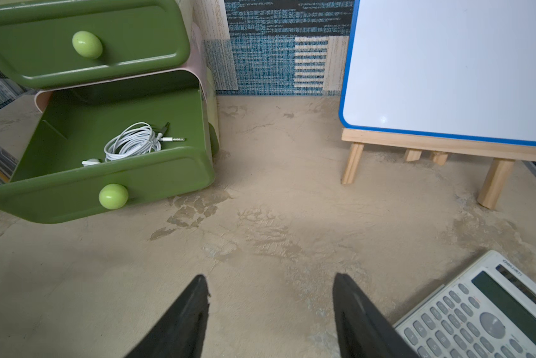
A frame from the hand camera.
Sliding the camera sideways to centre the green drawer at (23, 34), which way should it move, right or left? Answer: left
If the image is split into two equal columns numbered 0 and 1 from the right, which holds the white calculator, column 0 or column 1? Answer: column 0
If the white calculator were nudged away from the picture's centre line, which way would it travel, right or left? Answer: right
